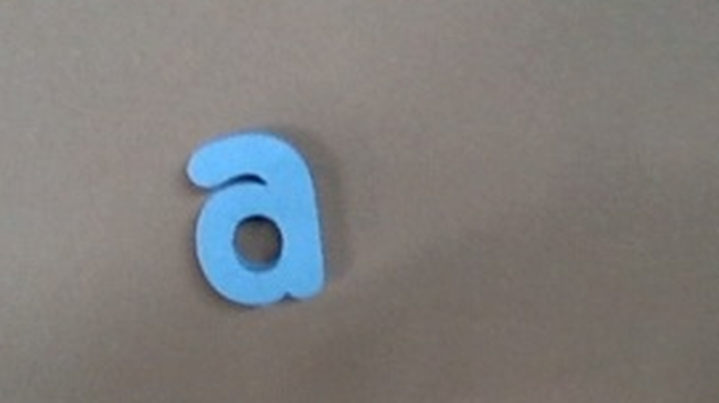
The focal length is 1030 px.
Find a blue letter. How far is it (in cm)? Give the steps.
Location: (263, 178)
Endpoints: (248, 133), (264, 304)
Size in pixels = √((264 - 248)² + (304 - 133)²) = 172 px
Physical size ≈ 3.4 cm
Distance = focal length · physical size / size in pixels = 1030 · 3.4 / 172 = 20.4 cm
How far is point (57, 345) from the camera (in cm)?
20.9
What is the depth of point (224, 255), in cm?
20.0
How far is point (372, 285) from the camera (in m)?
0.21
